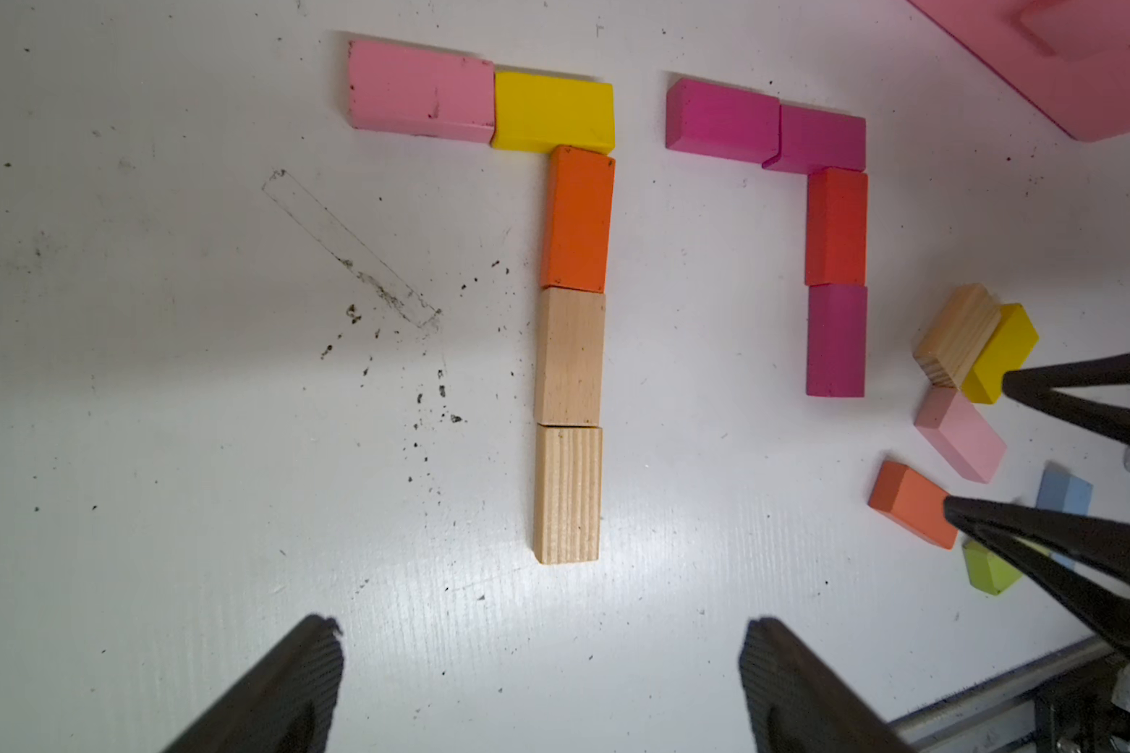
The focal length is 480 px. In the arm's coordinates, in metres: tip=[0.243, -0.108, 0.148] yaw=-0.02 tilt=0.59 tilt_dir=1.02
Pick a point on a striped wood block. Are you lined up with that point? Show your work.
Striped wood block: pixel (567, 493)
Where the gripper would land: (450, 491)
Error right in the image ≈ 0.052 m
Error up in the image ≈ -0.002 m
Image right, in the arm's axes = (cos(yaw), sin(yaw)) = (cos(-0.02), sin(-0.02)) = (1.000, -0.020)
Image up, in the arm's axes = (-sin(yaw), cos(yaw)) = (0.020, 1.000)
Move = error right × image right + error up × image up = 0.052 × (1.000, -0.020) + (-0.002) × (0.020, 1.000) = (0.052, -0.003) m
Target = tip + move = (0.243, -0.108) + (0.052, -0.003) = (0.295, -0.111) m
Distance to move = √(0.052² + (-0.003)²) = 0.052 m
Lined up (within 0.02 m)? 0.052 ≥ 0.02, so no
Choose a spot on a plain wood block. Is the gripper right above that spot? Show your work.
Plain wood block: pixel (569, 356)
Where the gripper would land: (450, 491)
Error right in the image ≈ 0.053 m
Error up in the image ≈ 0.058 m
Image right, in the arm's axes = (cos(yaw), sin(yaw)) = (cos(-0.02), sin(-0.02)) = (1.000, -0.020)
Image up, in the arm's axes = (-sin(yaw), cos(yaw)) = (0.020, 1.000)
Move = error right × image right + error up × image up = 0.053 × (1.000, -0.020) + 0.058 × (0.020, 1.000) = (0.054, 0.057) m
Target = tip + move = (0.243, -0.108) + (0.054, 0.057) = (0.297, -0.051) m
Distance to move = √(0.054² + 0.057²) = 0.079 m
Lined up (within 0.02 m)? 0.079 ≥ 0.02, so no
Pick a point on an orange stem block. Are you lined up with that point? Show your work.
Orange stem block: pixel (576, 218)
Where the gripper would land: (450, 491)
Error right in the image ≈ 0.055 m
Error up in the image ≈ 0.117 m
Image right, in the arm's axes = (cos(yaw), sin(yaw)) = (cos(-0.02), sin(-0.02)) = (1.000, -0.020)
Image up, in the arm's axes = (-sin(yaw), cos(yaw)) = (0.020, 1.000)
Move = error right × image right + error up × image up = 0.055 × (1.000, -0.020) + 0.117 × (0.020, 1.000) = (0.057, 0.116) m
Target = tip + move = (0.243, -0.108) + (0.057, 0.116) = (0.300, 0.008) m
Distance to move = √(0.057² + 0.116²) = 0.129 m
Lined up (within 0.02 m)? 0.129 ≥ 0.02, so no
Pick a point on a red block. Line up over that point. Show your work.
Red block: pixel (835, 226)
Where the gripper would land: (450, 491)
Error right in the image ≈ 0.208 m
Error up in the image ≈ 0.127 m
Image right, in the arm's axes = (cos(yaw), sin(yaw)) = (cos(-0.02), sin(-0.02)) = (1.000, -0.020)
Image up, in the arm's axes = (-sin(yaw), cos(yaw)) = (0.020, 1.000)
Move = error right × image right + error up × image up = 0.208 × (1.000, -0.020) + 0.127 × (0.020, 1.000) = (0.211, 0.123) m
Target = tip + move = (0.243, -0.108) + (0.211, 0.123) = (0.454, 0.015) m
Distance to move = √(0.211² + 0.123²) = 0.244 m
Lined up before moving (within 0.02 m)? 0.244 ≥ 0.02, so no
